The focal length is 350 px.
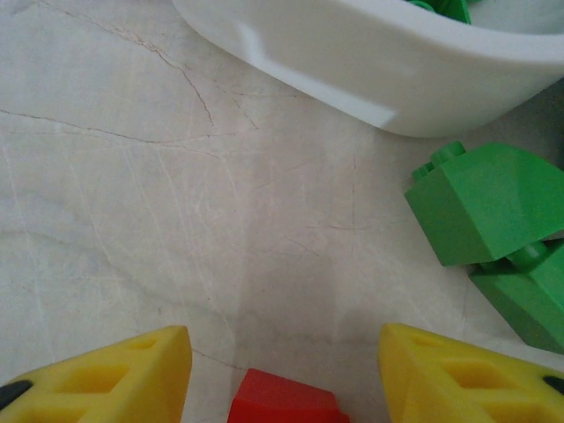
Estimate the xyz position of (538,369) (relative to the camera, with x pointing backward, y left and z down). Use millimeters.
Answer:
(-65, -50, 30)

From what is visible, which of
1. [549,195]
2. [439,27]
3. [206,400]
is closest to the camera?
[439,27]

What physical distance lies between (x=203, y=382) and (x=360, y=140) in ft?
0.330

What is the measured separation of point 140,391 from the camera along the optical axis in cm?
6.3

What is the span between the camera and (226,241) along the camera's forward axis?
12.2cm

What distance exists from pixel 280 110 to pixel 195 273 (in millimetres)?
68

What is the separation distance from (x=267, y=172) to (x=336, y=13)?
6.4 cm

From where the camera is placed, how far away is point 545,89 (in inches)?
5.05

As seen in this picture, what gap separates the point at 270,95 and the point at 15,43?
4.31 inches

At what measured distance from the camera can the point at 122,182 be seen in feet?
0.422

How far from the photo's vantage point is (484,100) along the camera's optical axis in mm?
87

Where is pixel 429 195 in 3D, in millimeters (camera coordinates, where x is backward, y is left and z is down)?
(-106, -46, -5)

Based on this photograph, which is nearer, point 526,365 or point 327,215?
point 526,365

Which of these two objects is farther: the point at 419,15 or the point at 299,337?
the point at 299,337

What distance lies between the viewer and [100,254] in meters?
0.123

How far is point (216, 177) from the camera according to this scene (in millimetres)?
127

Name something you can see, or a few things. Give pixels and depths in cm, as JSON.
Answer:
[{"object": "red lego", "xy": [283, 400], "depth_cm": 8.9}, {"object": "counter", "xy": [132, 176], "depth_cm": 12.9}, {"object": "white tub", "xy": [370, 62], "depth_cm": 8.3}]

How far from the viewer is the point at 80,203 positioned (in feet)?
0.419
